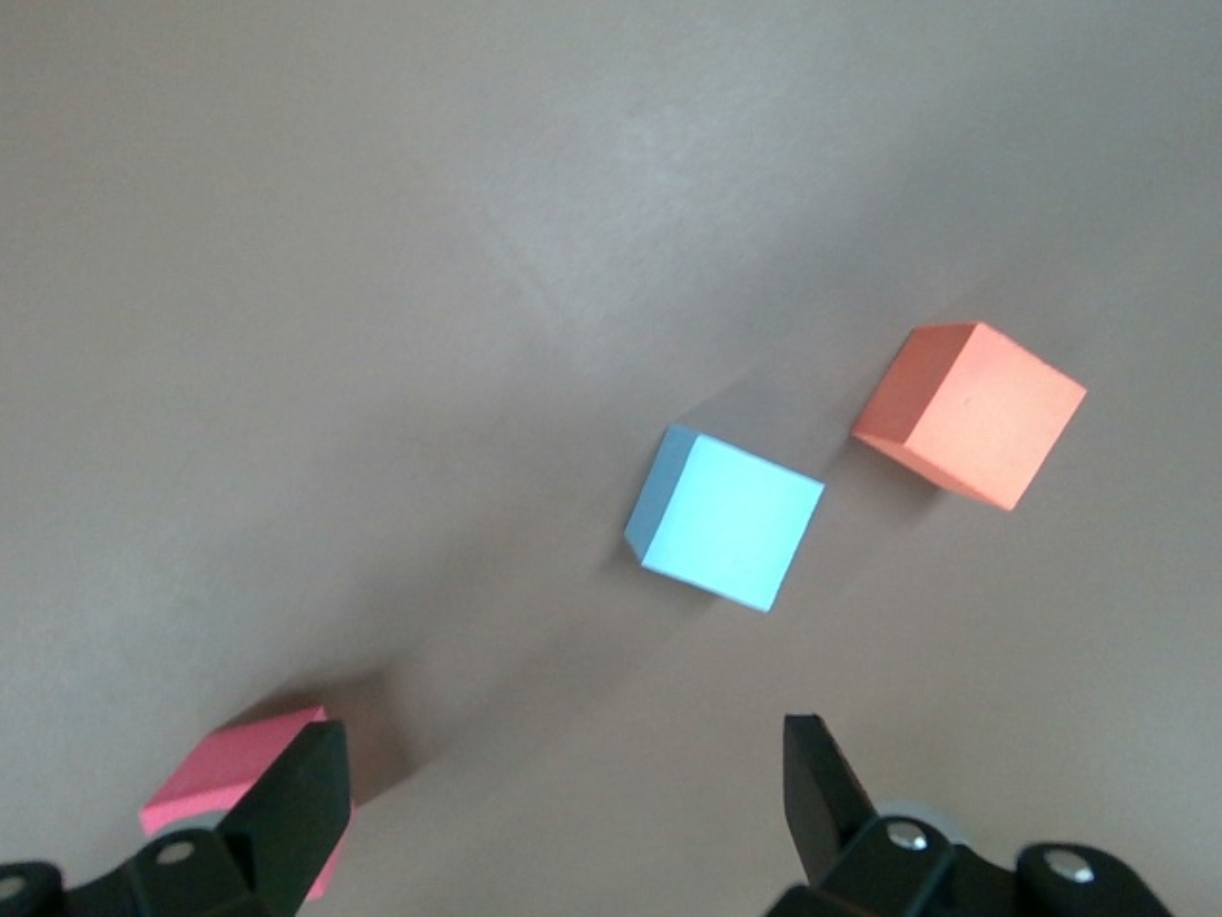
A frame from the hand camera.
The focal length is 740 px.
Question: If someone behind the camera can't find the orange cube located at x=969, y=409, should I say check to the left or right of the light blue block located at x=718, y=520?
Answer: Right.

Question: If the camera were pointing due south, would the red block located at x=231, y=759 be east or west of the light blue block located at x=718, y=520?
Answer: East.

Question: Once the image is turned upside down by a half-turn rotation, is the orange cube located at x=969, y=409 on the left or right of the red block located at x=231, y=759?
Answer: Left.

